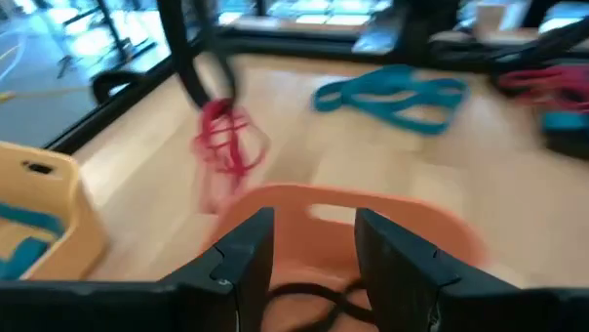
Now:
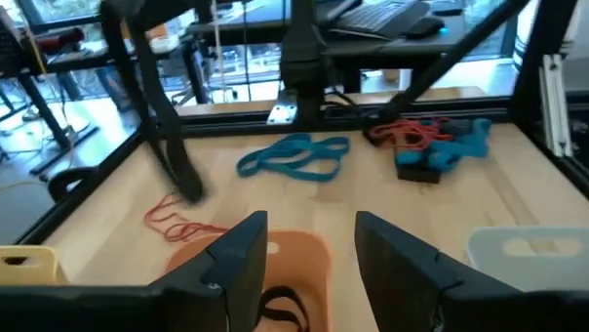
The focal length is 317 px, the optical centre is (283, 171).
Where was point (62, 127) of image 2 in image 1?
[122, 38]
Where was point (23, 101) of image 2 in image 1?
[91, 5]
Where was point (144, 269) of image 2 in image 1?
[187, 205]
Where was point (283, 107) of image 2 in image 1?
[378, 31]
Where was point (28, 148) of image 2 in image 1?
[91, 55]
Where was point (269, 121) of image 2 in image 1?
[356, 47]
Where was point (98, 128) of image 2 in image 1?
[156, 44]
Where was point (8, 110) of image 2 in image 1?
[75, 13]
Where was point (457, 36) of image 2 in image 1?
out of view
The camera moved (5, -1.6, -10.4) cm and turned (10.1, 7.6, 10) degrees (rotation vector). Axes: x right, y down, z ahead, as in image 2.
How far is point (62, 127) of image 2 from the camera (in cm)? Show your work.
Match in image 1: (122, 38)
Lens distortion: small
Without the rotation = (122, 38) rotated by (-10.1, -7.6, -10) degrees = (58, 125)
Parallax in x = 58 − 62 = -4 px, too small to triangulate
Depth by eye ≈ 276.8 cm
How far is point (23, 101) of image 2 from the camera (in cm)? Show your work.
Match in image 1: (91, 5)
Lens distortion: small
Without the rotation = (91, 5) rotated by (-10.1, -7.6, -10) degrees = (21, 98)
Parallax in y = 98 − 101 = -3 px, too small to triangulate
Depth by eye ≈ 338.5 cm
